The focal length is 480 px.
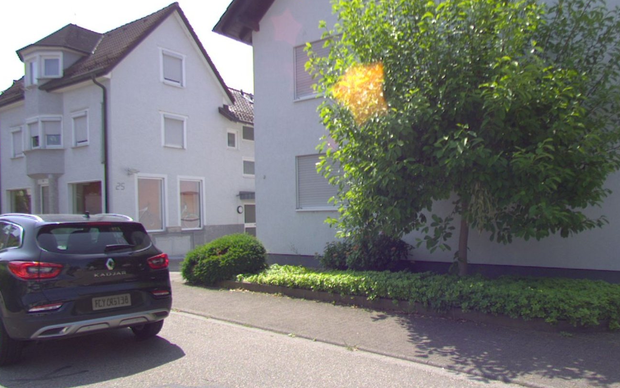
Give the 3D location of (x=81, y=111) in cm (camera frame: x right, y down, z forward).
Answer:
(-884, -311, 1982)

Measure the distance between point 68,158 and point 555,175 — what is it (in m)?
19.3

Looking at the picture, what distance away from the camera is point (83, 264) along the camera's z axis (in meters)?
4.57

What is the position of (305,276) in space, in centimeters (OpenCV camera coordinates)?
(-6, 146, 870)

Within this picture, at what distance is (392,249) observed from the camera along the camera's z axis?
911cm

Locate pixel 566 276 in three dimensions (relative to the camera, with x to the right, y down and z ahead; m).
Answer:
(4.00, 1.24, 7.06)

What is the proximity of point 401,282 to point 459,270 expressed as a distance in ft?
5.94

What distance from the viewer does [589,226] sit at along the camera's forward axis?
6315 millimetres

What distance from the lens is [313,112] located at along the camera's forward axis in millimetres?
11993

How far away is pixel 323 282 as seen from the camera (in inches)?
322

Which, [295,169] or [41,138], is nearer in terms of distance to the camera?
[295,169]

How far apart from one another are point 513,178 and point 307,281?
404 centimetres

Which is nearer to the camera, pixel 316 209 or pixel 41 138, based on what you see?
pixel 316 209

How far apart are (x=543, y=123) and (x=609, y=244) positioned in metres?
3.39

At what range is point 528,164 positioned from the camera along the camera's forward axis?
565 cm

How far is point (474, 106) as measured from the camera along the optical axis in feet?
20.2

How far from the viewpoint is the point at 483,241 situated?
9.05 m

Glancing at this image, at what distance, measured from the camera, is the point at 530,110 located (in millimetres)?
5798

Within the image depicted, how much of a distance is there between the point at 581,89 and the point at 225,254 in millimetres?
7735

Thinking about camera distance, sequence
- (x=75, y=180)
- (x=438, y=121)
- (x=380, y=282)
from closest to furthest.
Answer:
(x=438, y=121)
(x=380, y=282)
(x=75, y=180)

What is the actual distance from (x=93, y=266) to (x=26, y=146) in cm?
2104

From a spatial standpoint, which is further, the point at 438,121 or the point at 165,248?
the point at 438,121

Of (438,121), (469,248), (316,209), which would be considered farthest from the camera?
(316,209)
